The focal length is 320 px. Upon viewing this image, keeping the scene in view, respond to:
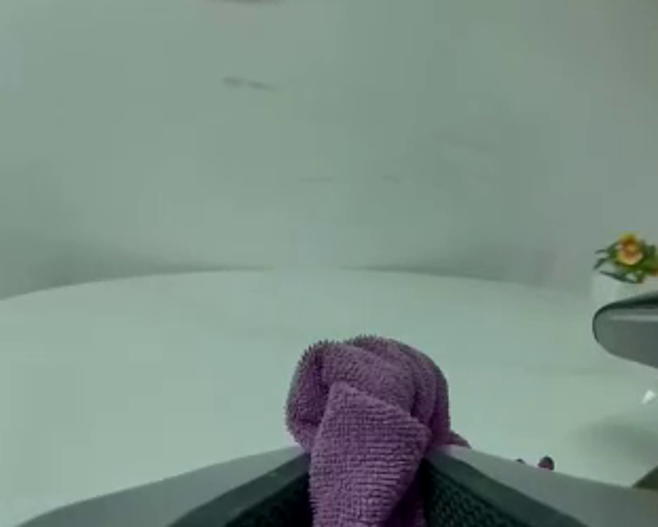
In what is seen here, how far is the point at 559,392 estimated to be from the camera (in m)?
0.25

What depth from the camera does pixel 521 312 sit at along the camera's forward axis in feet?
1.47

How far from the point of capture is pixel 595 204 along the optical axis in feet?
2.27

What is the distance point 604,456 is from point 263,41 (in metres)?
0.69

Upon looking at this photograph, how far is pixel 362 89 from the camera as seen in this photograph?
1.748 feet

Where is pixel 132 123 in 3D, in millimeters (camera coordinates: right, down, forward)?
(-326, -231, 479)

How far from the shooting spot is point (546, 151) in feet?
2.05

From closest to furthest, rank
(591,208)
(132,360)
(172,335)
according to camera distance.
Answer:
(132,360) < (172,335) < (591,208)

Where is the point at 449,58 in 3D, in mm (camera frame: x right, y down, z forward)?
(220, -402, 539)

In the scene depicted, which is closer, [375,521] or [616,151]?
[375,521]

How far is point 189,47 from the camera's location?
0.46 m

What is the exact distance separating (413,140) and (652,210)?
0.93 meters

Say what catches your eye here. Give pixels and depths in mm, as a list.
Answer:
- cloth (369, 496): 69 mm

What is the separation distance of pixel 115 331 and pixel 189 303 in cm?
10.2

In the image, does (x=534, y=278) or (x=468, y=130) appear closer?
(x=468, y=130)

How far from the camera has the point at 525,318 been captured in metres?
0.42

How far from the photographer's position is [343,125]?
544 mm

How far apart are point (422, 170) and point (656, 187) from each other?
2.985 feet
